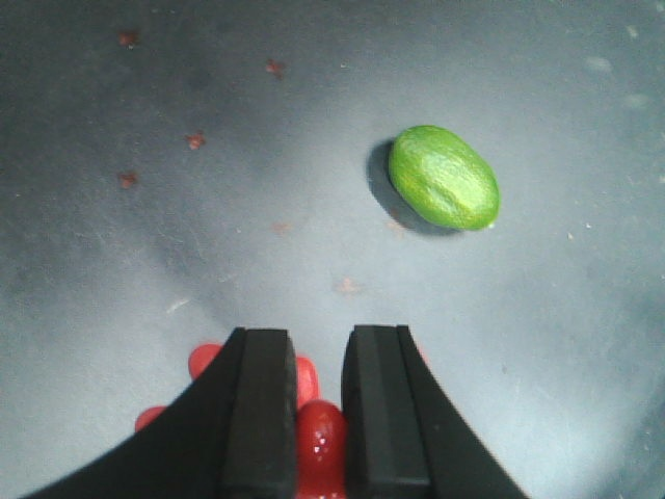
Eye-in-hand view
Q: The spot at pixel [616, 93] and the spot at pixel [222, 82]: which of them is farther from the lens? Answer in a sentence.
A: That's the spot at pixel [616, 93].
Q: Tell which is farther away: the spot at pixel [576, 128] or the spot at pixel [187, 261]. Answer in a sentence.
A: The farther one is the spot at pixel [576, 128].
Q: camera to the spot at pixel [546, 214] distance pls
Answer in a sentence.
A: The depth is 14.9 inches.
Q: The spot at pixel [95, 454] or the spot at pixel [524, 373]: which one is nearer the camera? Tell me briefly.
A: Closer: the spot at pixel [95, 454]
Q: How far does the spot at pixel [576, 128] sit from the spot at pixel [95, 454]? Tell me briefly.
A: Roughly 15.6 inches in a straight line.
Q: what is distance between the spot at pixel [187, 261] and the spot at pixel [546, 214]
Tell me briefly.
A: Best guess: 10.1 inches.
